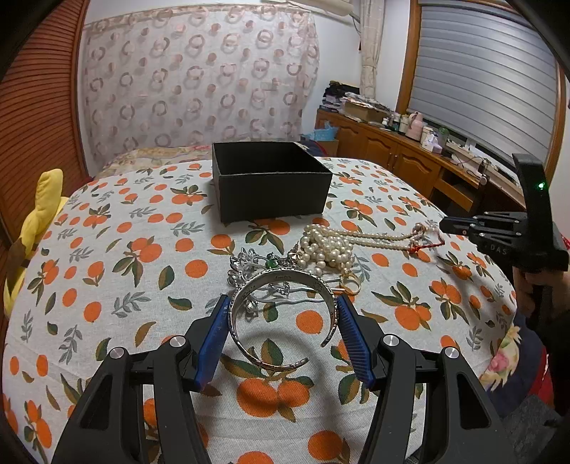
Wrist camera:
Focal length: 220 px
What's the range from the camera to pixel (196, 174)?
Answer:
Approx. 32.8 cm.
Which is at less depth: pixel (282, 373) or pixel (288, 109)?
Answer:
Pixel (282, 373).
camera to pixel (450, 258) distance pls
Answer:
Approx. 24.3 cm.
